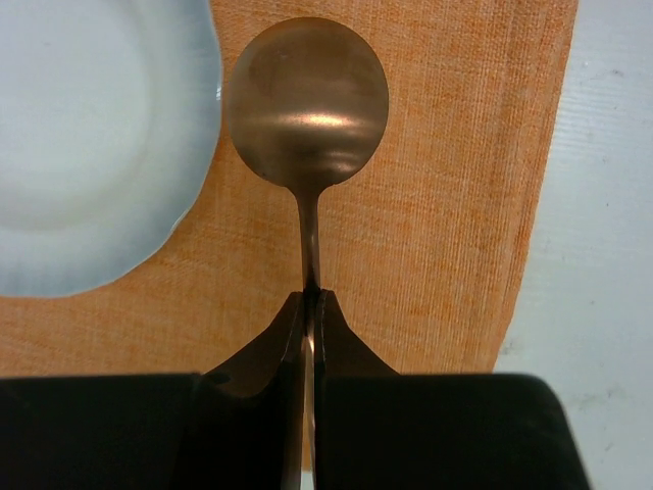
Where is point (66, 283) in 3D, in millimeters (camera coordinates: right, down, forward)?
(-116, 16, 177)

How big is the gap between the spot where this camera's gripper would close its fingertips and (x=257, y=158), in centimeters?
5.6

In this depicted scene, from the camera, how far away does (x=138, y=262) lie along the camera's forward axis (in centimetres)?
17.2

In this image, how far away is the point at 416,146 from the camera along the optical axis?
18.7 cm

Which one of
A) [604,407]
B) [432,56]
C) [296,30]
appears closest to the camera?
[296,30]

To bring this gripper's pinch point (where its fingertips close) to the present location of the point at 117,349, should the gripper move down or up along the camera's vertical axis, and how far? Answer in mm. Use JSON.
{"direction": "down", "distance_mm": 36}

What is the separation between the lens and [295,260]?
20.0cm

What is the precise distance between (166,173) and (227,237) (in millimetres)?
46

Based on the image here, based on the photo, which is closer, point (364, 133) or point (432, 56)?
point (364, 133)

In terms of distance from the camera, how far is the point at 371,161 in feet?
0.62

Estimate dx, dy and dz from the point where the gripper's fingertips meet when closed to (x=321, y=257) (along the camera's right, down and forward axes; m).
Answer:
(0.002, -0.014, 0.049)

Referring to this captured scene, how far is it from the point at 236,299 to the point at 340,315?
10.6 centimetres

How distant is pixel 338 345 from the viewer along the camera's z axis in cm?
9.1

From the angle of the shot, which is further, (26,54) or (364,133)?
(26,54)

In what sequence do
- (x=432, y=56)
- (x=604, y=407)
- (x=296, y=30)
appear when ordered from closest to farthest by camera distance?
(x=296, y=30)
(x=432, y=56)
(x=604, y=407)

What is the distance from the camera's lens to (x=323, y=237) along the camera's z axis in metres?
0.20

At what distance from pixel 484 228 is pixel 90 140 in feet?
0.62

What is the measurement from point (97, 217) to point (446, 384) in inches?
7.34

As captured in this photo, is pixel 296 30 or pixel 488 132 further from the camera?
pixel 488 132

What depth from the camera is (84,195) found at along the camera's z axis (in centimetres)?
19.1

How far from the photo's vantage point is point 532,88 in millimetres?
172

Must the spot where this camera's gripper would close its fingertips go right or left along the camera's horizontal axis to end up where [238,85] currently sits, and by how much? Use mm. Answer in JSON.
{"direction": "left", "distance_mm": 21}

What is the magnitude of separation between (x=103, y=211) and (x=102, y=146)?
0.04 meters

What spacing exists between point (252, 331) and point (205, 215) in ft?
0.21

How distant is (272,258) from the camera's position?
0.20 m

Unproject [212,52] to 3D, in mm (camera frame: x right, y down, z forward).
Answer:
(-44, -74, 152)

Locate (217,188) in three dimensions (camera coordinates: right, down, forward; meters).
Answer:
(-0.054, -0.029, 0.198)
